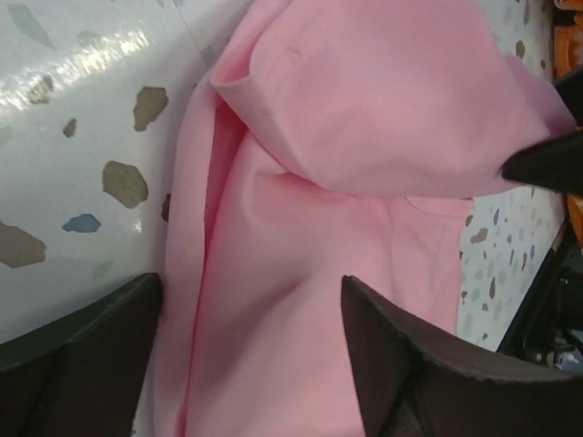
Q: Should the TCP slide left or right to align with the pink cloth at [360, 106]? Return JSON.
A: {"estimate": "right"}
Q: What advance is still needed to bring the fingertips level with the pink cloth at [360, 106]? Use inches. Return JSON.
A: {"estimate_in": 2.0}
